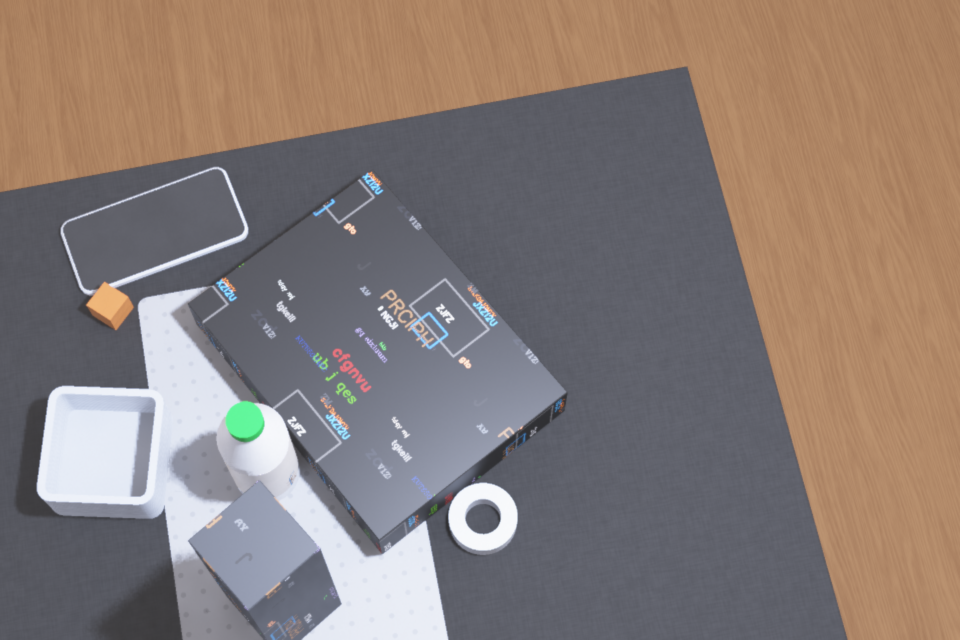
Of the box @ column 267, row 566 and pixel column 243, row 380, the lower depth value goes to the box @ column 267, row 566.
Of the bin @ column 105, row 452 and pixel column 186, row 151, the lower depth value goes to the bin @ column 105, row 452.
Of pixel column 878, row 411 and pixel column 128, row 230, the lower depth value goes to pixel column 128, row 230.
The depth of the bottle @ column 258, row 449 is 5 feet.
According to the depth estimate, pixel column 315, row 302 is 5 feet from the camera.
